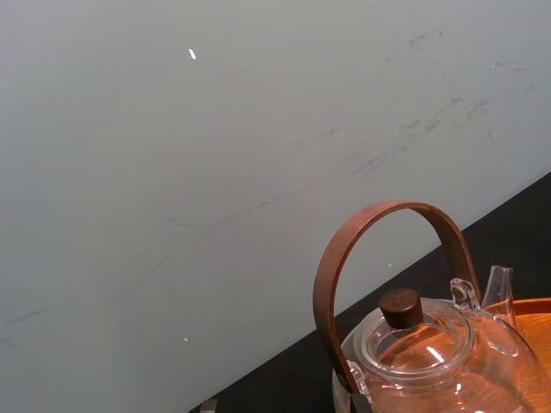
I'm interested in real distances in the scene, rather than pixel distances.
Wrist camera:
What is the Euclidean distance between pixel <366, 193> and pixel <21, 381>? 45.7cm
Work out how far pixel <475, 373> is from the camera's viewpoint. 17.9cm
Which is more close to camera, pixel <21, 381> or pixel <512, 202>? pixel <21, 381>
